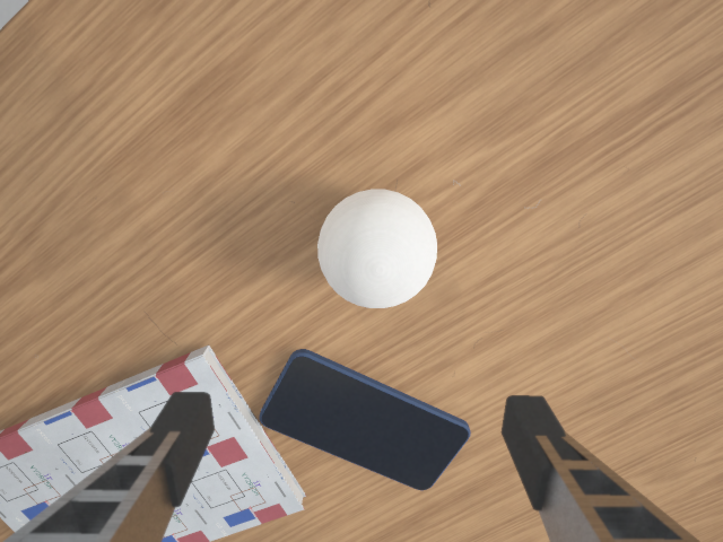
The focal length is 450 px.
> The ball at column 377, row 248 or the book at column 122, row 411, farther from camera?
The book
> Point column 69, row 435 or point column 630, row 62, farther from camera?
Point column 69, row 435
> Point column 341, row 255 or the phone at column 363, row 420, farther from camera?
The phone at column 363, row 420
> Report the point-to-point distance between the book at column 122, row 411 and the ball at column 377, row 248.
22.9 cm
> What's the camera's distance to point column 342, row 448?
33.5 cm
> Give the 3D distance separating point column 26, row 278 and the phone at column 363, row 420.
24.6 cm
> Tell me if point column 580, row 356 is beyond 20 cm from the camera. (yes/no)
Yes
